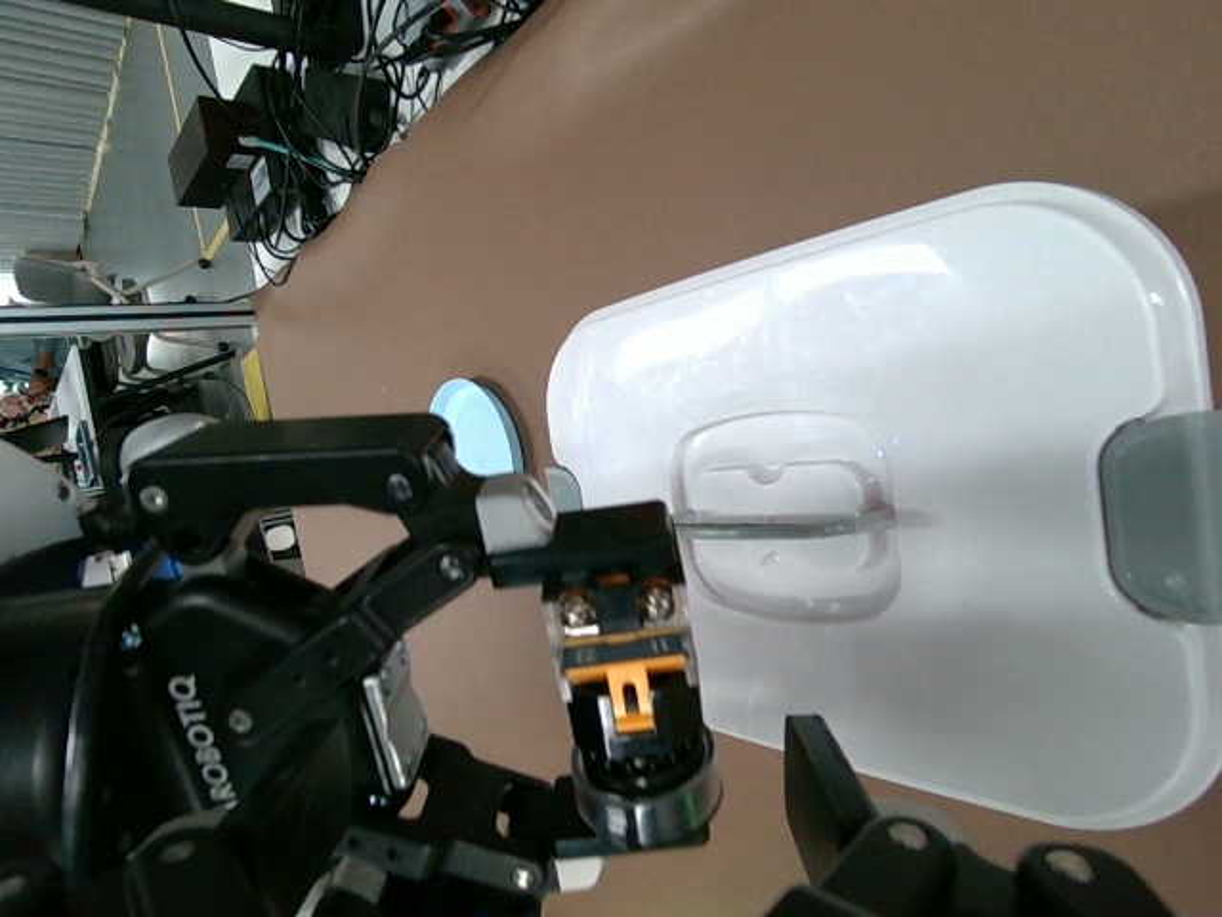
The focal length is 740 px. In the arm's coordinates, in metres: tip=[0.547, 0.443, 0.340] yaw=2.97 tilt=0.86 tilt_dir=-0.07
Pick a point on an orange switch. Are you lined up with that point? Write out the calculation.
Orange switch: at (631, 673)
Going straight down, the gripper lands at: (572, 727)
Error right in the image ≈ 0.016 m
Error up in the image ≈ 0.018 m
Image right, in the arm's axes = (cos(yaw), sin(yaw)) = (cos(2.97), sin(2.97)) = (-0.985, 0.171)
Image up, in the arm's axes = (-sin(yaw), cos(yaw)) = (-0.171, -0.985)
Move = error right * image right + error up * image up = 0.016 * (-0.985, 0.171) + 0.018 * (-0.171, -0.985) = (-0.019, -0.015) m
Goal = tip + move = (0.547, 0.443) + (-0.019, -0.015) = (0.528, 0.428) m
Distance to move = sqrt((-0.019)^2 + (-0.015)^2) = 0.024 m
Lined up (within 0.02 m)? 0.024 >= 0.02, so no
